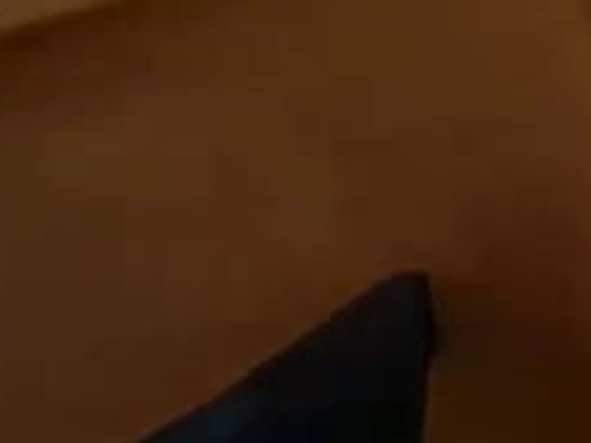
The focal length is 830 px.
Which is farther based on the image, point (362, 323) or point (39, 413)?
point (39, 413)

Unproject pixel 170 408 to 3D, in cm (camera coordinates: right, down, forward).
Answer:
(-1.6, 2.5, 12.2)

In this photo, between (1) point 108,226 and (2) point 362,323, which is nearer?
(2) point 362,323

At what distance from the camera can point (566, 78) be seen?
10.6 cm

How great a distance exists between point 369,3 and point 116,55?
0.036 meters

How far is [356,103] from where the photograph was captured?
0.374ft

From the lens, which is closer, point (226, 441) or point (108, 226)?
point (226, 441)

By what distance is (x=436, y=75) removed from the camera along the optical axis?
111 mm

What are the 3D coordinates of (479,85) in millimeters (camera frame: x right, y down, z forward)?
(25, -18, 109)

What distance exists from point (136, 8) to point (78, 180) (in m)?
0.025

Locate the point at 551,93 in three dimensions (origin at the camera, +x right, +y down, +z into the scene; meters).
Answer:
(0.034, -0.017, 0.106)

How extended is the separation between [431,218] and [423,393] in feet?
0.078

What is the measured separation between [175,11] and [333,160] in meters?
0.031

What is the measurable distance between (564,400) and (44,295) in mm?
73

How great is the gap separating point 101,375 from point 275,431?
0.201 ft

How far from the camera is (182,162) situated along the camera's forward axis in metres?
0.121

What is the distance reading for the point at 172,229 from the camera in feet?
0.400

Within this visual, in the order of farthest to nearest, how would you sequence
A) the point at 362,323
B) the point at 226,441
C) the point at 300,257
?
1. the point at 300,257
2. the point at 362,323
3. the point at 226,441

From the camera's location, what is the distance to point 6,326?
0.423ft

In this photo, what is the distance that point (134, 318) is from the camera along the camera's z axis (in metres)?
0.123

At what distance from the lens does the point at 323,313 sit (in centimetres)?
11.6

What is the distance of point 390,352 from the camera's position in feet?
0.278

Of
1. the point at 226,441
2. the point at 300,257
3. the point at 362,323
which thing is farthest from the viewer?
the point at 300,257
